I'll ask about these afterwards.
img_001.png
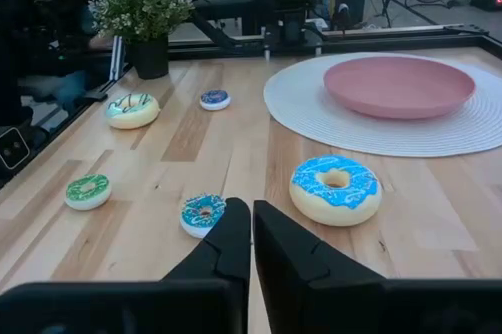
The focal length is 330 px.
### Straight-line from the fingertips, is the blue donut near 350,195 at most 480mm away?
yes

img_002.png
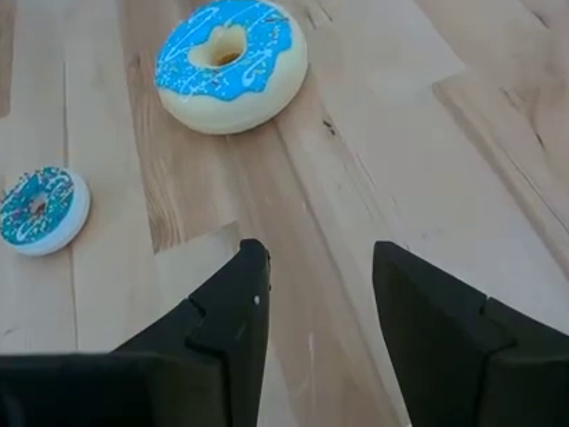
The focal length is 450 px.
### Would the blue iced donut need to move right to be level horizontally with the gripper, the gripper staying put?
yes

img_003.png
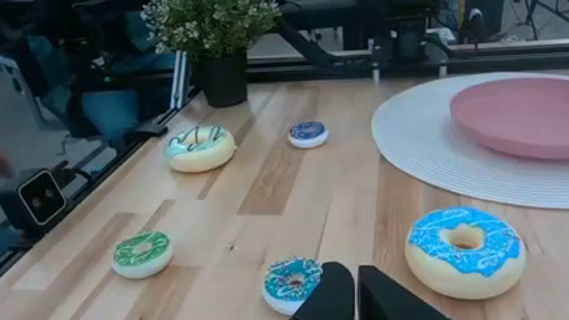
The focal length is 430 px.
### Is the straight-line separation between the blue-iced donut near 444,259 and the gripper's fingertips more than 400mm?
no

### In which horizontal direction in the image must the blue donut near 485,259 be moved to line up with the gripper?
left

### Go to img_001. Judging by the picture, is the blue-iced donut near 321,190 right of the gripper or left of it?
right

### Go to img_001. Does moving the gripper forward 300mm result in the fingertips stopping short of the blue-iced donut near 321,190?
no

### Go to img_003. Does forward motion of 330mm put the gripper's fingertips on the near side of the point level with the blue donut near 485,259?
no

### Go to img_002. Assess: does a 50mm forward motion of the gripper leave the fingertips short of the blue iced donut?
yes

